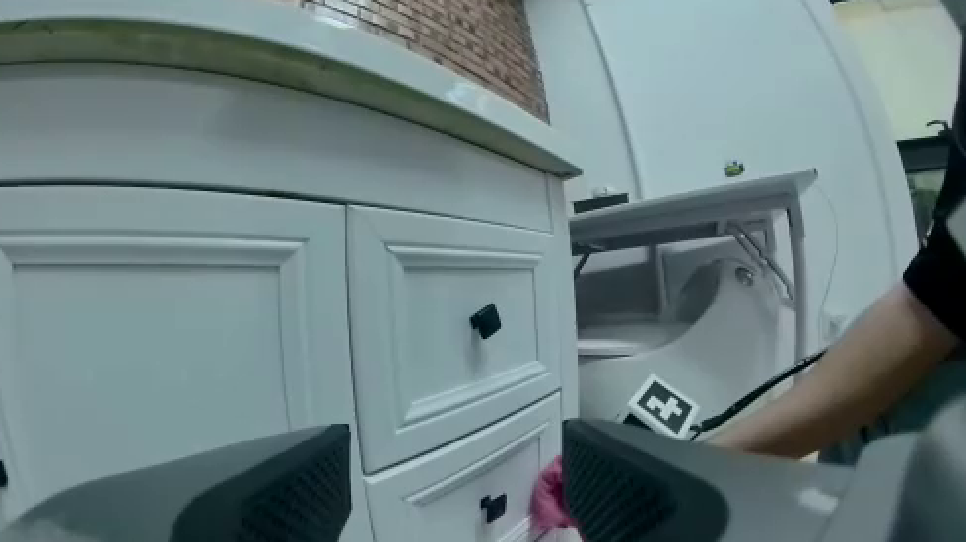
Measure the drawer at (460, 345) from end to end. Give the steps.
True size ≈ 22.0 cm
Edge pixels: (457, 218), (463, 435)
Size in the image = √((463 − 457)² + (435 − 218)²) = 217 px
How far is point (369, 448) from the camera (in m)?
0.22
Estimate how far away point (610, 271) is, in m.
1.17
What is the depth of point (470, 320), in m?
0.31
